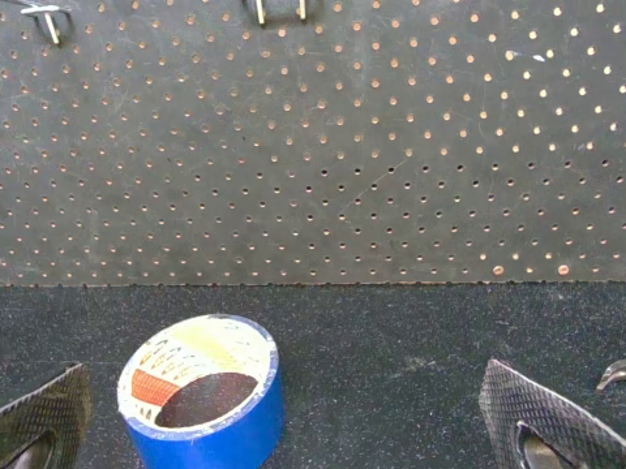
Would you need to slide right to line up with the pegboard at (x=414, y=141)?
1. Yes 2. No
1. Yes
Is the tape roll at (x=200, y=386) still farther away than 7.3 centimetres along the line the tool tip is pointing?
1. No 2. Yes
2. Yes
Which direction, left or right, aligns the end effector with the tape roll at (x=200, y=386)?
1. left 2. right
1. left
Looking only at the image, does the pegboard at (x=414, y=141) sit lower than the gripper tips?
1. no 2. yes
1. no
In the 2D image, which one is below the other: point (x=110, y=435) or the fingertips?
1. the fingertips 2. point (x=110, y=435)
2. point (x=110, y=435)
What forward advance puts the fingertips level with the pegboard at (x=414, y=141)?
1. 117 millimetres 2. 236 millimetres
2. 236 millimetres
